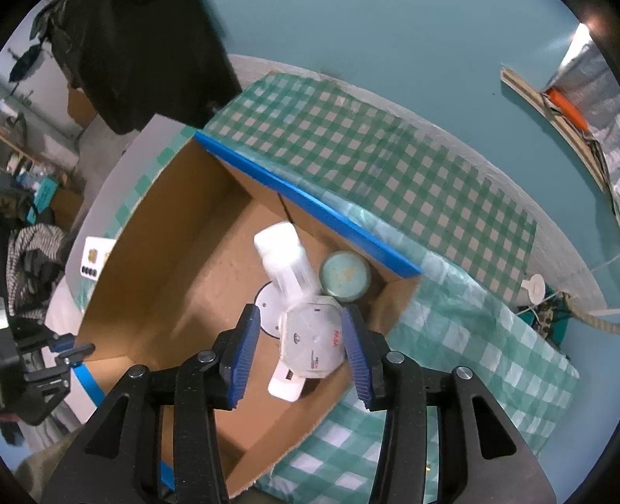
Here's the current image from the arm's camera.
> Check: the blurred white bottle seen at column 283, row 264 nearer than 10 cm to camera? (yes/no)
No.
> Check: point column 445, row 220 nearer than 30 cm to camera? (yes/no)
No.
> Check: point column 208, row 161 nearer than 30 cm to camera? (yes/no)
Yes.
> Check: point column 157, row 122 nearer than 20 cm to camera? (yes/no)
No.
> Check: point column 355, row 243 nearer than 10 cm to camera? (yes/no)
No.
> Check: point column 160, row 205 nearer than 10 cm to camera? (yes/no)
No.
